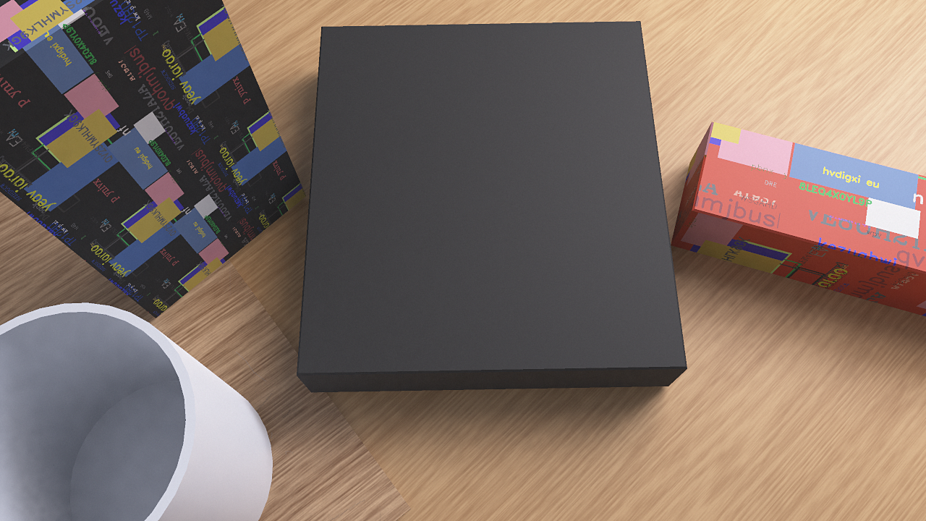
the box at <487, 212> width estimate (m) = 0.153
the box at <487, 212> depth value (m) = 0.320
